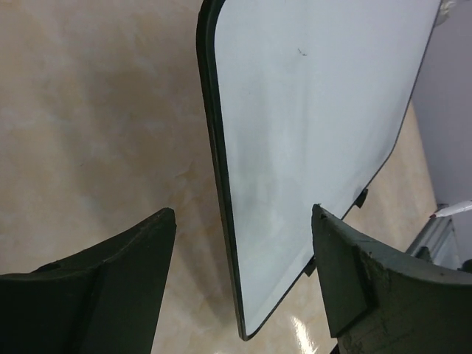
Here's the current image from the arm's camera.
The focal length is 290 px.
- the whiteboard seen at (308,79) forward distance from tips along the gripper's axis (mm): 81
- left or right from the gripper to the whiteboard: right
